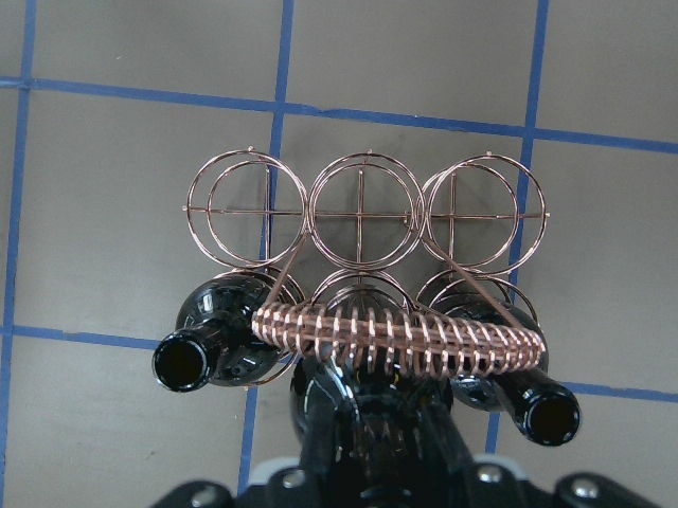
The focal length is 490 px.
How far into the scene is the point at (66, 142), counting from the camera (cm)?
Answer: approximately 46.6 cm
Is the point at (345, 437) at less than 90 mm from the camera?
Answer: no
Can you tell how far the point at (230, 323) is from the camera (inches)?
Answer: approximately 11.0 in
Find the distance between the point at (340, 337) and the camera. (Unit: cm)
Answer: approximately 15.5 cm
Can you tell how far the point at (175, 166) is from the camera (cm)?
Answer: approximately 46.7 cm
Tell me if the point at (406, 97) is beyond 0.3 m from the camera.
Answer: yes
